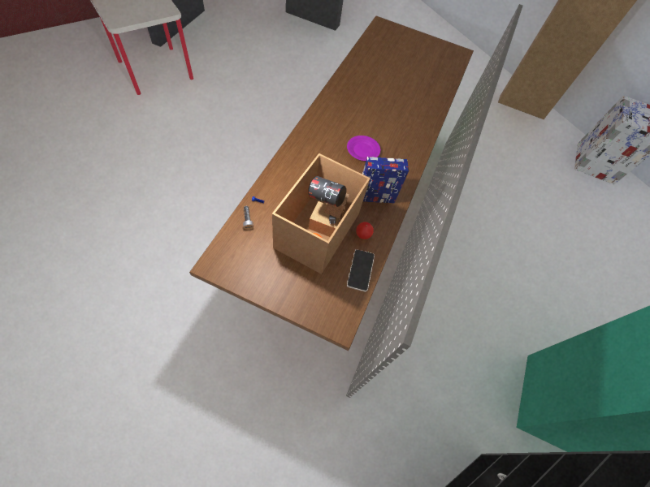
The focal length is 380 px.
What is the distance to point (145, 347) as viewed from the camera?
1.772 meters

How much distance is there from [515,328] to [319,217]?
1358 millimetres

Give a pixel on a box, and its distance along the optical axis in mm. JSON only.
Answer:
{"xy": [384, 178], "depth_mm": 1373}

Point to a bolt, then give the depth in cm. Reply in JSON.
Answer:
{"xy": [247, 218], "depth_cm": 136.8}

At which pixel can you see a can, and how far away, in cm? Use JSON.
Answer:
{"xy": [327, 191], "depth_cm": 121.7}

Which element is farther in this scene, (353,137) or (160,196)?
(160,196)

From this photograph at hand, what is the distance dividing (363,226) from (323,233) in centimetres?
14.8

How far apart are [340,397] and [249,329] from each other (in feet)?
1.795

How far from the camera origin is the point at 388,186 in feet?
4.629

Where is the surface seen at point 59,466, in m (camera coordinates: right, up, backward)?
(-1.070, -0.899, -1.513)

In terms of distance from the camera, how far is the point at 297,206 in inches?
53.54

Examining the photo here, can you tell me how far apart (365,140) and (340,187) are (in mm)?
533

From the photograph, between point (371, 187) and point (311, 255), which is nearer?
point (311, 255)

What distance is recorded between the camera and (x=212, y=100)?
103.73 inches

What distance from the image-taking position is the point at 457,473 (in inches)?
64.89

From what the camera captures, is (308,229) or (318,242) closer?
(318,242)

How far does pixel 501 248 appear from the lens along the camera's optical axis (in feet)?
7.434

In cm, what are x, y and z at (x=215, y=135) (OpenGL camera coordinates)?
(-72.0, 71.0, -247.3)

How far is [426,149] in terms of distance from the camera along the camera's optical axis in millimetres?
1676

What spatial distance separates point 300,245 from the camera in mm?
1231
